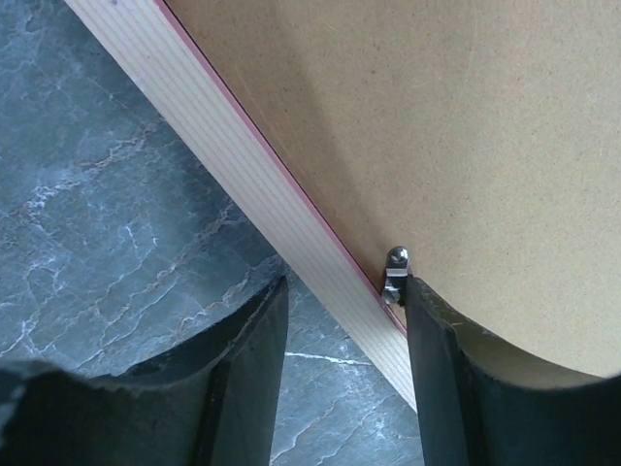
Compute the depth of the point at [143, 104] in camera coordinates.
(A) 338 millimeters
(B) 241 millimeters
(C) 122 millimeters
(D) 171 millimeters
(C) 122 millimeters
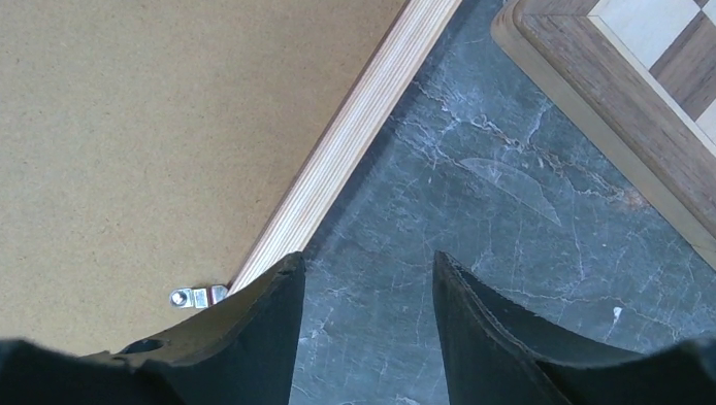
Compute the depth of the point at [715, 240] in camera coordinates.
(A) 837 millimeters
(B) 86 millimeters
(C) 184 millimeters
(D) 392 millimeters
(C) 184 millimeters
